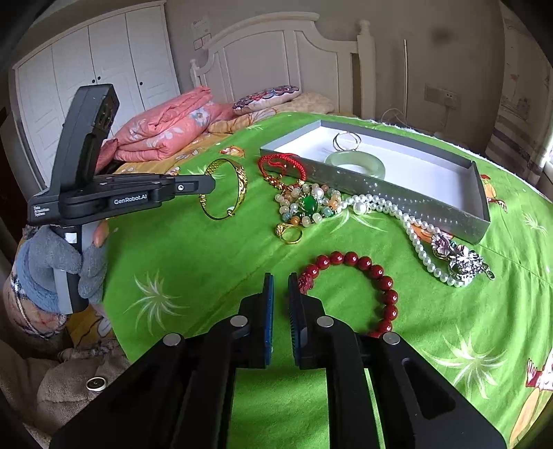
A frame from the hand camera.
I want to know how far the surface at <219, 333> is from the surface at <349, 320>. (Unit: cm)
10

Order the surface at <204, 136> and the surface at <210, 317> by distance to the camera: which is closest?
surface at <210, 317>

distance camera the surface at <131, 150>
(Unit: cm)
97

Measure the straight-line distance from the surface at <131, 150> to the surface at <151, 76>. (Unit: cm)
124

